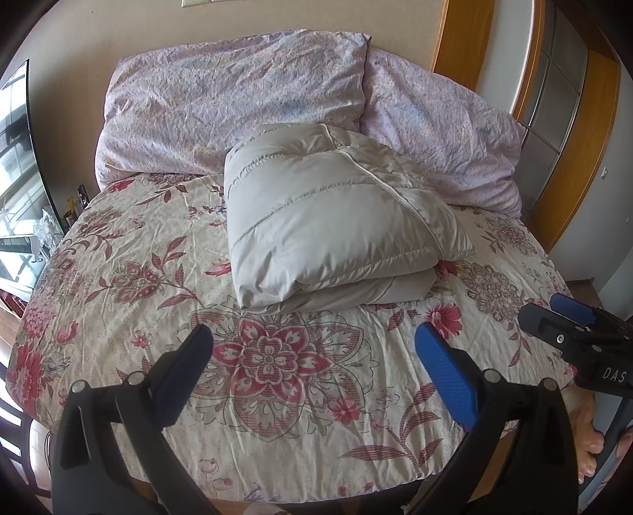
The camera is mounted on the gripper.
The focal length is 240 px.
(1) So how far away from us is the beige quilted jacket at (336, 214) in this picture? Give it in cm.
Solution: Roughly 22.7 centimeters
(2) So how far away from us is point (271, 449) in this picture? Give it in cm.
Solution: Roughly 16.0 centimeters
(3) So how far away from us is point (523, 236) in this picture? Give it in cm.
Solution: Roughly 51.1 centimeters
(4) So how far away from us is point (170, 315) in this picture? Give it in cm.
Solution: Roughly 23.3 centimeters
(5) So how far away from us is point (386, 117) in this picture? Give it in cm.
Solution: Roughly 45.3 centimeters
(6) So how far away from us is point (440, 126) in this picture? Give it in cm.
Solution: Roughly 44.4 centimeters
